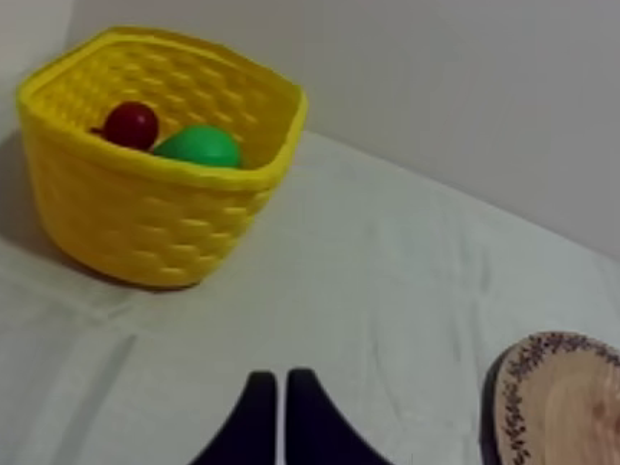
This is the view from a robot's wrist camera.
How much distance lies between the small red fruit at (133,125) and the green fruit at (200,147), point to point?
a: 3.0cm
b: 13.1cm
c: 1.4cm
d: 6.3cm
d
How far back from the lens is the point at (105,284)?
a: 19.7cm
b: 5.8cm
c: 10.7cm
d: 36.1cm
d
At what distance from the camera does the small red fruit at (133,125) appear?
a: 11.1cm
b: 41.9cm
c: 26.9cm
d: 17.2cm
b
